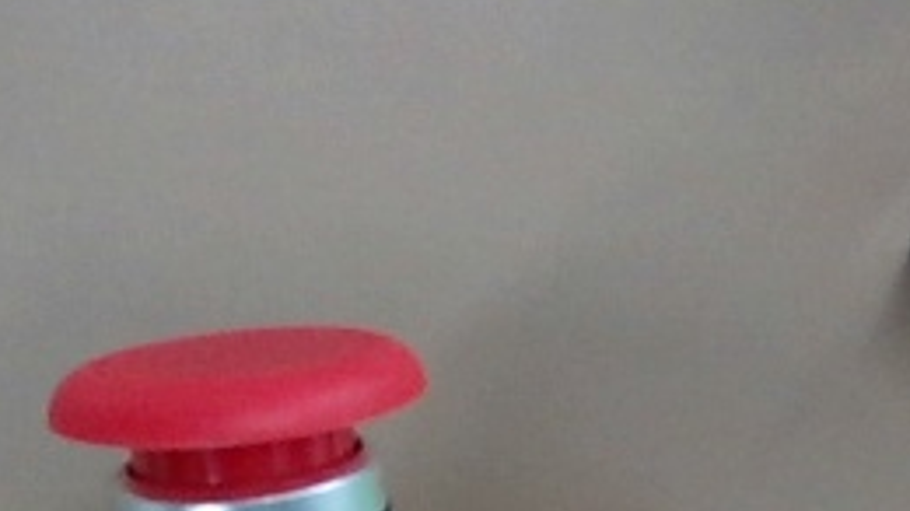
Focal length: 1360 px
Q1. Camera distance of the red button @ (229, 414), in mm? Roughly is fine. Leave out the unit.
A1. 141

Q2. Whats the length of the red button @ (229, 414)
(Unit: mm) Roughly is fine. Leave out the unit.
A2. 40

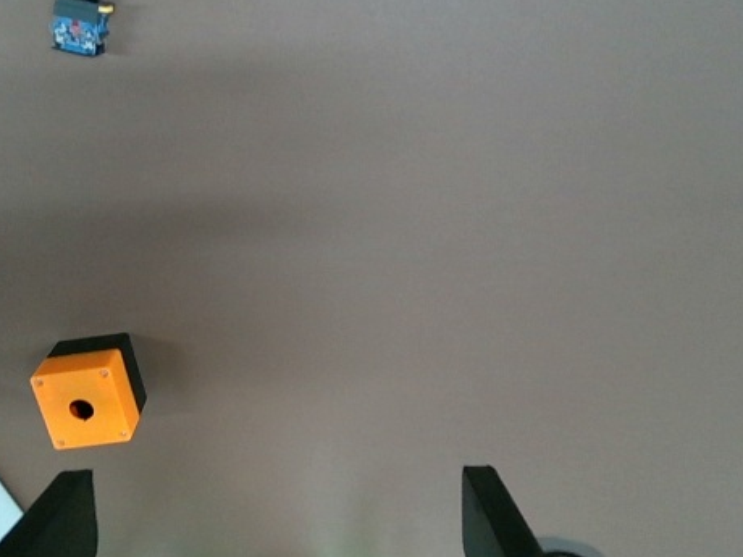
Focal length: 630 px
Q3. Camera distance of the orange box @ (88, 386), in mm? Roughly is fine. Leave out the unit.
A3. 544

